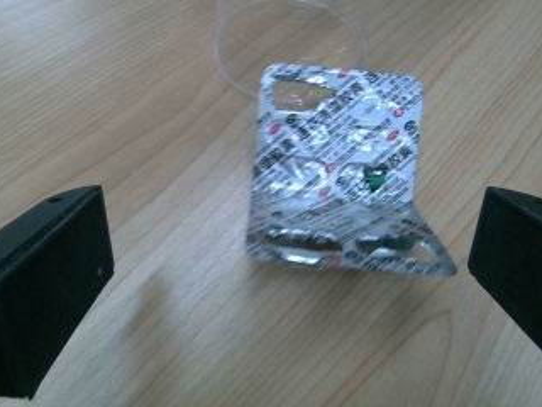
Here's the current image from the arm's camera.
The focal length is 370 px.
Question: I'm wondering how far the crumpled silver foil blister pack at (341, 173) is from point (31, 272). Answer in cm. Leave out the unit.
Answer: 9.0

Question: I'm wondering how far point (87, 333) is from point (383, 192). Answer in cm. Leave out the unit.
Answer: 10.2

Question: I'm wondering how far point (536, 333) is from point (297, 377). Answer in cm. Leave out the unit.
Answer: 6.3

